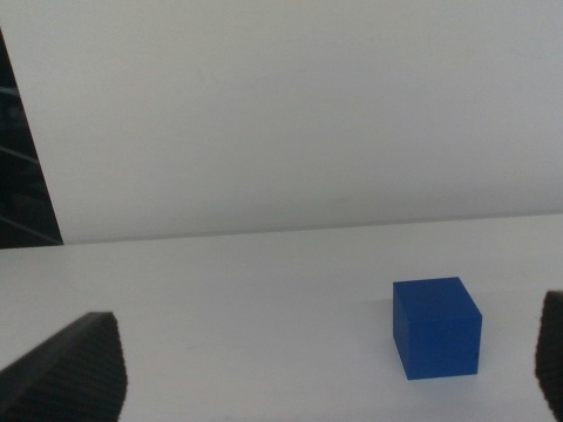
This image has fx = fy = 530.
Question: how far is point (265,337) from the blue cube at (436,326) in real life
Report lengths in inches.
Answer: 6 in

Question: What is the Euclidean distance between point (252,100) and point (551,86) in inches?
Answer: 13 in

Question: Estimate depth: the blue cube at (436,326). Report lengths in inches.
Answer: 14 in

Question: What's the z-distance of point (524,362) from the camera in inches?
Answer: 15 in

